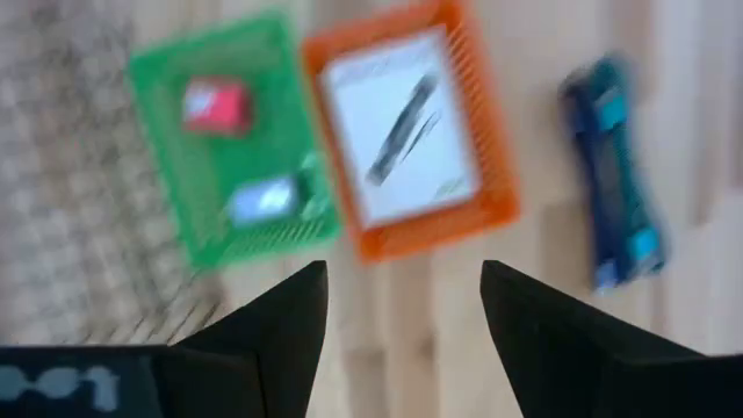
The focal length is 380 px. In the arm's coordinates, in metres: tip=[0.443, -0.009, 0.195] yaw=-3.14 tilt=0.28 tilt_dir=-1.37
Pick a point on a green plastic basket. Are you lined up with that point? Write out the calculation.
Green plastic basket: at (226, 138)
Spot straight below the gripper: (401, 222)
Offset right in the image ~ -0.143 m
Offset up in the image ~ 0.065 m
Image right, in the arm's axes = (cos(yaw), sin(yaw)) = (cos(-3.14), sin(-3.14)) = (-1.000, -0.002)
Image up, in the arm's axes = (-sin(yaw), cos(yaw)) = (0.002, -1.000)
Move = offset right * image right + offset up * image up = -0.143 * (-1.000, -0.002) + 0.065 * (0.002, -1.000) = (0.143, -0.065) m
New position = tip + move = (0.443, -0.009) + (0.143, -0.065) = (0.586, -0.074) m
Distance to move = sqrt(0.143**2 + (-0.065)**2) = 0.157 m
Lined up (within 0.02 m)? 0.157 >= 0.02, so no
